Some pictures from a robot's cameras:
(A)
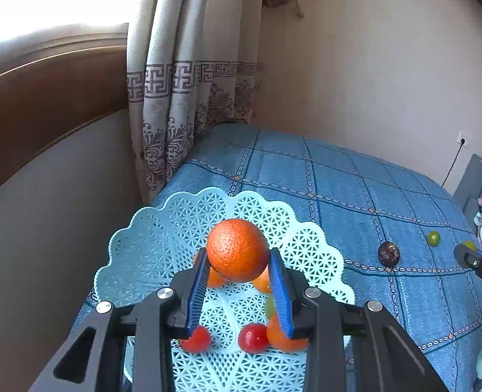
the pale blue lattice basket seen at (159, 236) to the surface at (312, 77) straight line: 1.123 meters
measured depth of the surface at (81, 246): 0.249 meters
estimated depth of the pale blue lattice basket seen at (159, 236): 0.199 meters
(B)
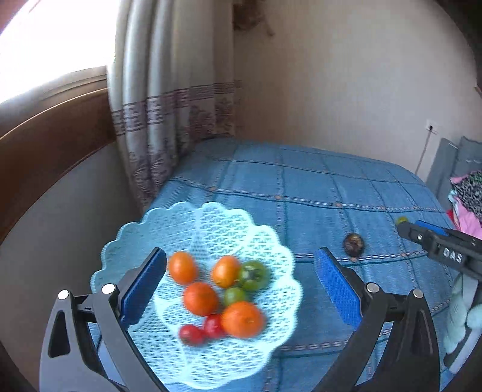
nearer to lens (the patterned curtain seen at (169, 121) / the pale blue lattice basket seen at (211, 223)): The pale blue lattice basket
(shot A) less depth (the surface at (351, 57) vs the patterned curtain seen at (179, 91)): The patterned curtain seen at (179, 91)
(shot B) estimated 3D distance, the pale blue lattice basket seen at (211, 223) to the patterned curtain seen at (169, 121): 0.247 meters
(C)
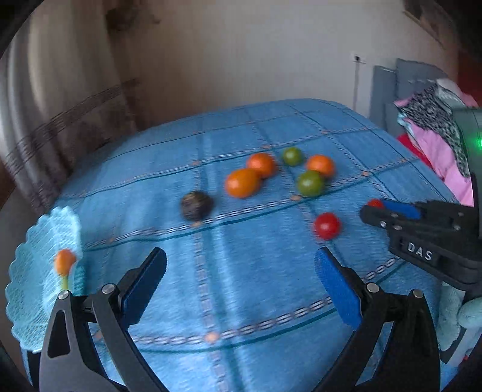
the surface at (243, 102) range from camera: 1.073 meters
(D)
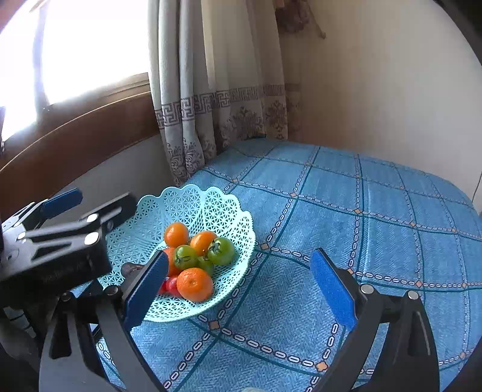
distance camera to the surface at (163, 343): 0.145 meters
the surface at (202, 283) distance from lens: 0.171 meters
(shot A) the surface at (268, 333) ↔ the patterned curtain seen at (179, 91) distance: 0.301 meters
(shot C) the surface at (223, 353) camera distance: 0.111 meters
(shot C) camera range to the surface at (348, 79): 0.994 meters
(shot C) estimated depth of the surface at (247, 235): 0.194 meters
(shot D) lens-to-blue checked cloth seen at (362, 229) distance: 0.249 meters
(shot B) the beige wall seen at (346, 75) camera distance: 0.822 meters
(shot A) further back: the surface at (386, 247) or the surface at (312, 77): The surface at (312, 77)
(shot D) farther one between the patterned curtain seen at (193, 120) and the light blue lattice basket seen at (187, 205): The patterned curtain
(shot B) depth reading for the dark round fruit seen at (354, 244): 0.235 meters
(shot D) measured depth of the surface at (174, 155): 0.382 meters
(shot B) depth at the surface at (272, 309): 0.162 meters
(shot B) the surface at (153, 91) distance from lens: 0.241 meters
